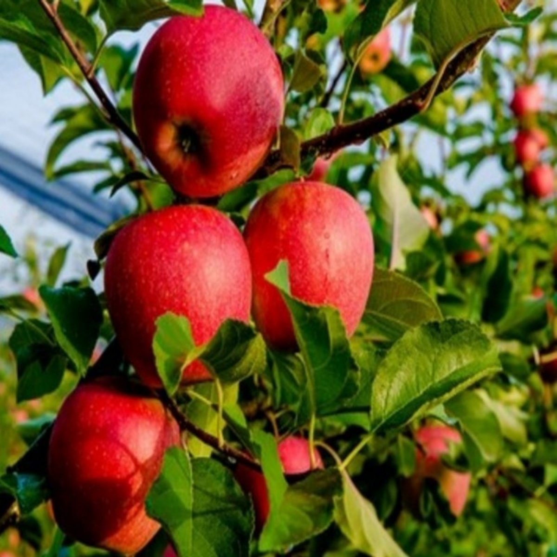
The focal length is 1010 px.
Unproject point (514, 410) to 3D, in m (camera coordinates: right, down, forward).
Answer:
(0.32, 0.18, 1.38)

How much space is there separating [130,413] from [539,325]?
741mm

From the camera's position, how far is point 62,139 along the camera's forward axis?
59.2 inches

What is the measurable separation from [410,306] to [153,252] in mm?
243

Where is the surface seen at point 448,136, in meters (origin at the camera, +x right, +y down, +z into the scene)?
(0.28, -0.23, 1.67)

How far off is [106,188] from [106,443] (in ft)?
2.89

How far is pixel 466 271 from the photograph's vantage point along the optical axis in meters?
1.78

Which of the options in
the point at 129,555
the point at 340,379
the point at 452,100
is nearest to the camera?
the point at 340,379

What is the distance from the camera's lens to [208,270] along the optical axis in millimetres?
662

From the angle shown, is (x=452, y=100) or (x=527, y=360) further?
(x=452, y=100)

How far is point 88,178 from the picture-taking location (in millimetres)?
6508

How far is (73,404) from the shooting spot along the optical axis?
708 millimetres

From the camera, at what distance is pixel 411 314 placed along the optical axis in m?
0.82

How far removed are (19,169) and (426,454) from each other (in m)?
5.08

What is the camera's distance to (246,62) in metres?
0.69

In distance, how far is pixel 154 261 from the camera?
67 cm

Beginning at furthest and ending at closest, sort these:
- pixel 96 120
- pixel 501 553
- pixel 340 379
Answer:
pixel 501 553
pixel 96 120
pixel 340 379

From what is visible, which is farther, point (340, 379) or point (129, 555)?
point (129, 555)

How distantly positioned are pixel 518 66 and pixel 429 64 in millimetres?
1173

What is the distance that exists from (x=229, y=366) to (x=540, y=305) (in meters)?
0.75

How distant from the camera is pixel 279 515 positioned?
1.88ft

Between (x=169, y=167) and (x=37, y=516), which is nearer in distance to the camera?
(x=169, y=167)

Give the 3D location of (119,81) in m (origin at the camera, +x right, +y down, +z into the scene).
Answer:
(-0.22, -0.27, 1.39)
